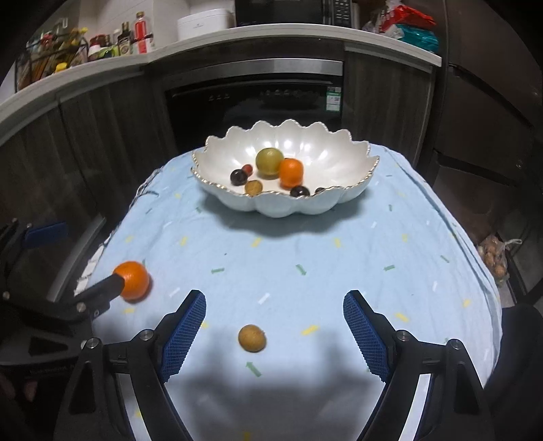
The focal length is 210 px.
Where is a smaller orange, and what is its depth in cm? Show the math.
Position in the image: (291, 169)
Endpoints: (278, 173), (303, 173)
Size in the image = 303 − 278 = 25 px
True size ≈ 3.5 cm
Depth = focal length × true size ÷ size in the image = 210 × 3.5 ÷ 25 = 29.4 cm
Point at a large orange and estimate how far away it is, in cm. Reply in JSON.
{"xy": [134, 274], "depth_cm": 17.5}
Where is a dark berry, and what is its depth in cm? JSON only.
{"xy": [238, 176], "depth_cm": 31.0}
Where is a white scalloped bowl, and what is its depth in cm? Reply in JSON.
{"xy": [340, 164], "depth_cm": 33.8}
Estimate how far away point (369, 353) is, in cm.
7.5
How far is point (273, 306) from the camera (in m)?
0.184
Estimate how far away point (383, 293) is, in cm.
18.2
